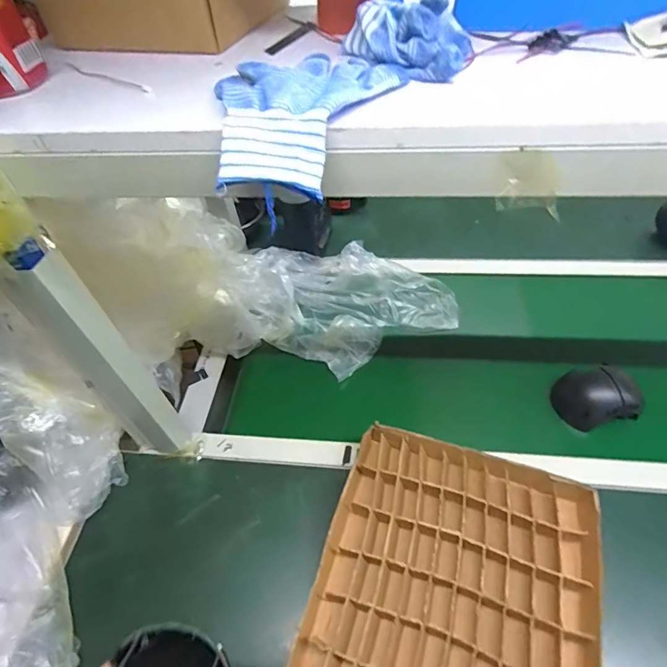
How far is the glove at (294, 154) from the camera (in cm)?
34.1
